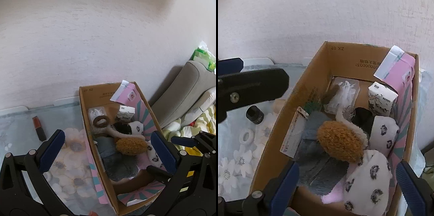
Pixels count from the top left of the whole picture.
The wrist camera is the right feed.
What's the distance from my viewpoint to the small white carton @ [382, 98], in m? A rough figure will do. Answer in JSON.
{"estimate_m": 0.24}

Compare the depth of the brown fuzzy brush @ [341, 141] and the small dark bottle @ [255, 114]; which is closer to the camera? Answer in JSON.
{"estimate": "brown fuzzy brush"}

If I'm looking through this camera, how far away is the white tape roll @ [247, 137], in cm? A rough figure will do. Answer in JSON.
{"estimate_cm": 34}

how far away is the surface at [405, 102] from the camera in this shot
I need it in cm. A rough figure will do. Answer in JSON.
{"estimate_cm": 21}

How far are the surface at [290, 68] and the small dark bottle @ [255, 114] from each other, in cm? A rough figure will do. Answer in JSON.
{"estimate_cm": 17}

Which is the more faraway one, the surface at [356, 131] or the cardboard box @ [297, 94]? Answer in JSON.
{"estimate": "cardboard box @ [297, 94]"}

